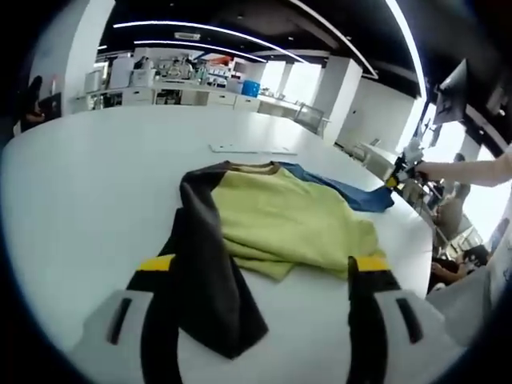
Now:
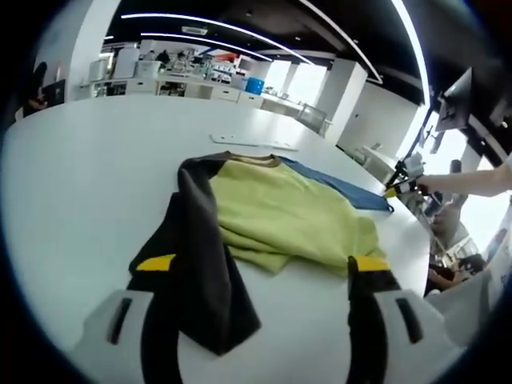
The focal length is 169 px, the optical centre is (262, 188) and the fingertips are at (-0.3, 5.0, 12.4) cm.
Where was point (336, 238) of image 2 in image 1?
[337, 242]
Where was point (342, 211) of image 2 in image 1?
[342, 214]
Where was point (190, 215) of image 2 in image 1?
[194, 229]
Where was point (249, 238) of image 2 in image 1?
[252, 248]
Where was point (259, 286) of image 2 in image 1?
[265, 293]
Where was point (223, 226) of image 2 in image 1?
[227, 237]
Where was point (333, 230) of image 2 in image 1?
[334, 234]
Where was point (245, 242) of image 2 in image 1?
[249, 252]
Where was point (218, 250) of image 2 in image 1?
[223, 261]
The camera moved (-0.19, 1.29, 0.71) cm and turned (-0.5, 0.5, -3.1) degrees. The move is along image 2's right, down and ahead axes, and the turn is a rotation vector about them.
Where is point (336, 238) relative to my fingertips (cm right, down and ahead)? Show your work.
Same point in image 1: (337, 242)
Lens distortion: too large to triangulate
Depth by eye ≈ 22.6 cm
Right of the camera ≈ 11.0 cm
Down from the camera ≈ 7.6 cm
Offset = (right, down, depth) − fingertips = (11.0, 7.6, 22.6) − (-0.3, 5.0, 12.4) = (11.3, 2.6, 10.2) cm
Between the fingers? no
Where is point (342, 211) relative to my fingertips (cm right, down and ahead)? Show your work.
Same point in image 1: (342, 214)
Lens distortion: small
Without the rotation = (342, 214) rotated by (0.5, -0.5, 3.1) degrees = (339, 217)
Disparity in y = 217 − 211 = 6 px, too small to triangulate
Depth by eye ≈ 29.8 cm
Right of the camera ≈ 15.5 cm
Down from the camera ≈ 4.6 cm
Offset = (right, down, depth) − fingertips = (15.5, 4.6, 29.8) − (-0.3, 5.0, 12.4) = (15.8, -0.4, 17.4) cm
Between the fingers? no
